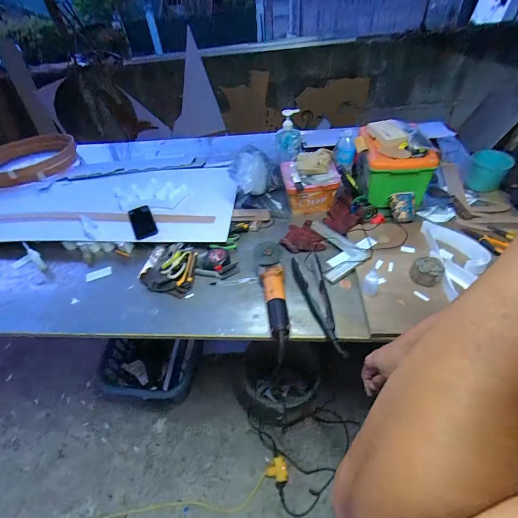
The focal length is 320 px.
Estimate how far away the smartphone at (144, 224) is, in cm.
113.3
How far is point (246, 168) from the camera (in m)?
0.979
